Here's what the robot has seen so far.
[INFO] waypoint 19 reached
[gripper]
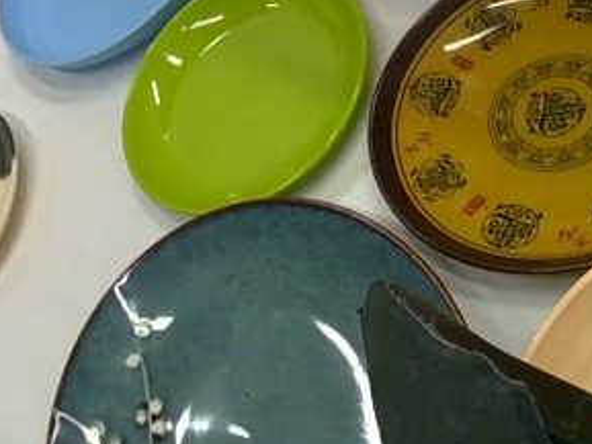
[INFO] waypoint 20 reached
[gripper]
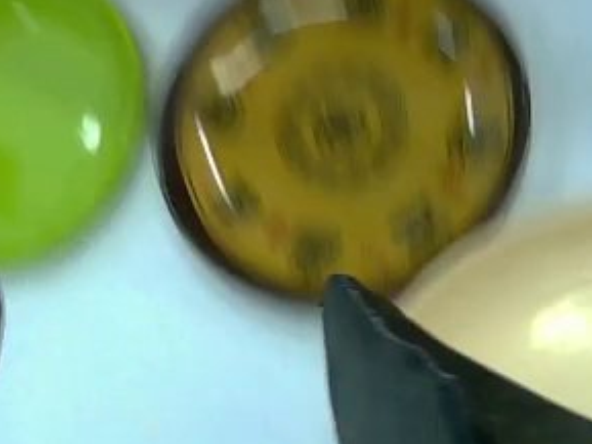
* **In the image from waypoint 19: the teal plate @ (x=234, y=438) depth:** 0.362 m
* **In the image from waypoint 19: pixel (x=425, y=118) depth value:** 0.377 m
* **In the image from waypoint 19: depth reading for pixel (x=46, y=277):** 0.466 m
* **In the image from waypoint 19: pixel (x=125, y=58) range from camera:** 0.502 m
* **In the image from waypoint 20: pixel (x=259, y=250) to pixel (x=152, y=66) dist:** 0.104 m
